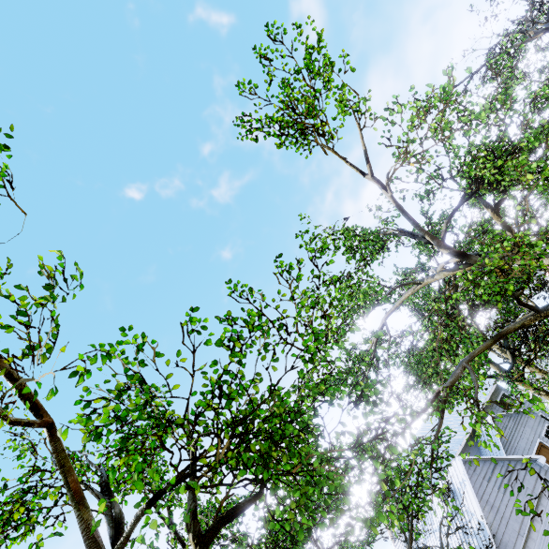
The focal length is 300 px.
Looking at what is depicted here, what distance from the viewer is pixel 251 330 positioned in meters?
5.18

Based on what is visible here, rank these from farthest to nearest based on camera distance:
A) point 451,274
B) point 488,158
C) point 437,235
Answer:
point 437,235 → point 451,274 → point 488,158

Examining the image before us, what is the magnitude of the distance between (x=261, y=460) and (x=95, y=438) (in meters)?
2.52

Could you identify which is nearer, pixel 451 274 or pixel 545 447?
pixel 451 274

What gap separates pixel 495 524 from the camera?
620 inches

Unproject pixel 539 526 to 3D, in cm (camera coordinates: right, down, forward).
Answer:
(1337, 1278, 1572)

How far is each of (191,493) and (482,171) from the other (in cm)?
1113

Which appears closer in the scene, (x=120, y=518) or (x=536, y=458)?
(x=120, y=518)

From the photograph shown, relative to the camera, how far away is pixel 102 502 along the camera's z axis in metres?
3.27

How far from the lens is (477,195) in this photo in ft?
32.3

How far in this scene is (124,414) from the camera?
3541 millimetres

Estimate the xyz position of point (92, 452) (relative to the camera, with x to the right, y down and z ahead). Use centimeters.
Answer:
(-634, 620, 1043)

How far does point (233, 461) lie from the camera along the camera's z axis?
506 cm

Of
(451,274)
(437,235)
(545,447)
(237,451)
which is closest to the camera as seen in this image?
(237,451)

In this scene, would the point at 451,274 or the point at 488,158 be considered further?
the point at 451,274

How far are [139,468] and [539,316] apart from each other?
10.4 meters

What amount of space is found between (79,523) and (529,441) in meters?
30.5

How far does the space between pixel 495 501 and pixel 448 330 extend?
12745 mm

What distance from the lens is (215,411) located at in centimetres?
512

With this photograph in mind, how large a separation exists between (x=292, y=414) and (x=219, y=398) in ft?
4.13

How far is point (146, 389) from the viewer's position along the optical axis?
4310 mm

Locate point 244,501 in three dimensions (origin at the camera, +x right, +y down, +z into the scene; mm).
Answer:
(-529, 3909, 5232)

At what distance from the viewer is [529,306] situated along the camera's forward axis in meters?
8.55
